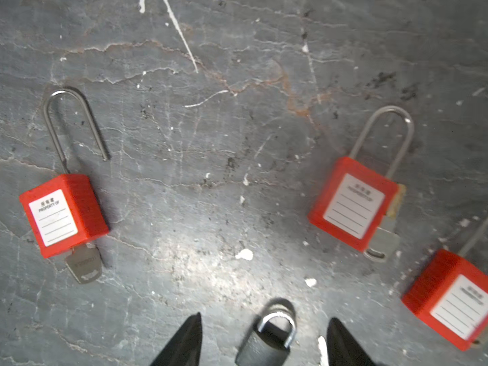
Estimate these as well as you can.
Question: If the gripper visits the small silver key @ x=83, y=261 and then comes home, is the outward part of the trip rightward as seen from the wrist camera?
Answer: no

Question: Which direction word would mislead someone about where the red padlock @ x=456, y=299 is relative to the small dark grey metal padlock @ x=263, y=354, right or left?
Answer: left

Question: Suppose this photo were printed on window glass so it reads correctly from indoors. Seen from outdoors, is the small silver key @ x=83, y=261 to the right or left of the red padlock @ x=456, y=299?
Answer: right

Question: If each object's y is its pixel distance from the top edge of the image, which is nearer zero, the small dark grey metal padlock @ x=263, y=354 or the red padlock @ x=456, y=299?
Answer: the red padlock

